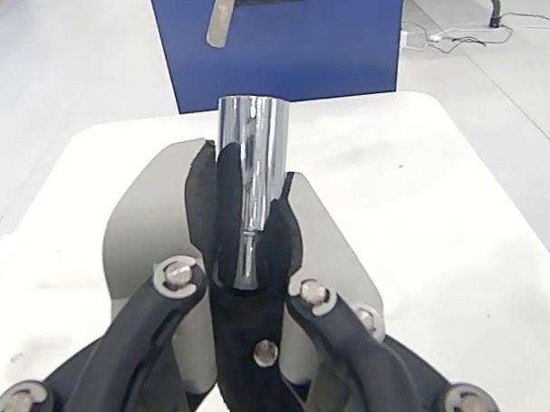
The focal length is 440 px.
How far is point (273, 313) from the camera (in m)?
0.106
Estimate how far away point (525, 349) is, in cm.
34.3
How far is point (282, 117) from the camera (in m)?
0.117
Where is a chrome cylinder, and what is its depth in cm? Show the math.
Position in the image: (253, 122)
Endpoints: (254, 96), (254, 289)
Span in pixels = 289 − 96 = 193 px
Physical span ≈ 5.0 cm
Distance = focal length × physical span ÷ span in pixels = 440 × 5.0 ÷ 193 = 11.4 cm
